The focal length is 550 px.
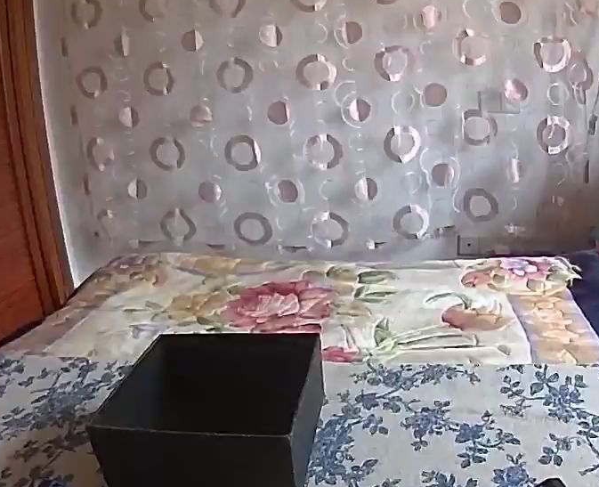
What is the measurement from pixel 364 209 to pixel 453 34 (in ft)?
2.633

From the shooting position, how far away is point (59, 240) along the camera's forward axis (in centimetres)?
237.4

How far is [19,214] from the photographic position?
52.82 inches

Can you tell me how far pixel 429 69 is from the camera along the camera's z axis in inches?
79.92

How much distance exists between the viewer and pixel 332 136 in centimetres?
215.9

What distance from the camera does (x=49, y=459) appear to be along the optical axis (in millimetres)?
353

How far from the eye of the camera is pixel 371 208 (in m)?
2.222

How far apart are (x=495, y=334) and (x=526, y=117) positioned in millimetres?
1252

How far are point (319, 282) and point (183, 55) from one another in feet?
4.121

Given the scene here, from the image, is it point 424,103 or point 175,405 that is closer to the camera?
point 175,405

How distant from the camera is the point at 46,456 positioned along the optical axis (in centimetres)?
35.8

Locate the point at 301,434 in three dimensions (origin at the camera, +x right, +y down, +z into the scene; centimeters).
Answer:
(0.1, 11.2, 30.9)

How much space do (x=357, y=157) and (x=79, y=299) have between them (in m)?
1.234

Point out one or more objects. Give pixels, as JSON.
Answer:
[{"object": "box", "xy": [211, 428]}]

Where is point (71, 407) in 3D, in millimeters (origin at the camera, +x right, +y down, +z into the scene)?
(-196, 134, 424)

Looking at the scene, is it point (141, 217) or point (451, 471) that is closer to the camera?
point (451, 471)

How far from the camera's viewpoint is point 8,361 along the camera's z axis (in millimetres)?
516

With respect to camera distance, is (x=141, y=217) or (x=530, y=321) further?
(x=141, y=217)
